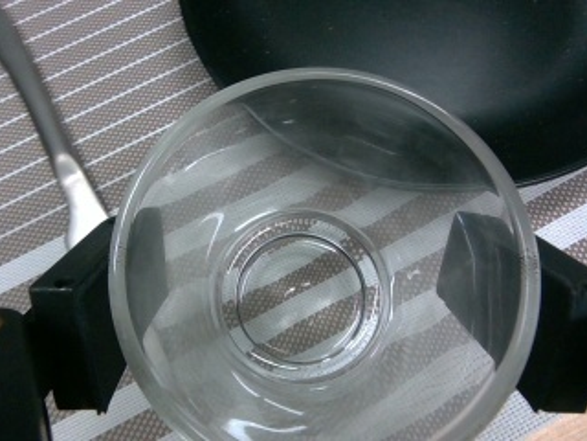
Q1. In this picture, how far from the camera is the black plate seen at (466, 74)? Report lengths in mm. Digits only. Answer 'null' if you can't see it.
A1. 175

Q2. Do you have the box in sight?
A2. No.

